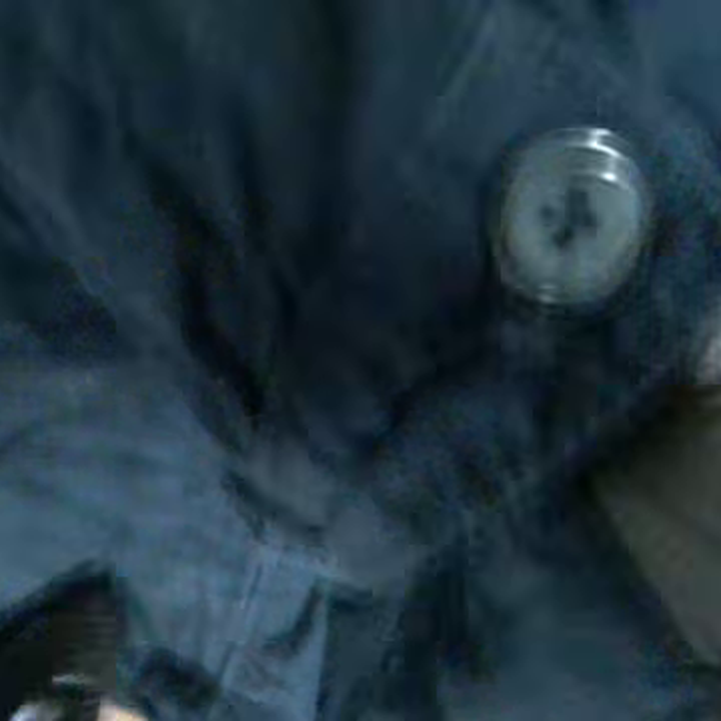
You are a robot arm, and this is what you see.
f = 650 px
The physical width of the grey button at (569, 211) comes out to 26mm.
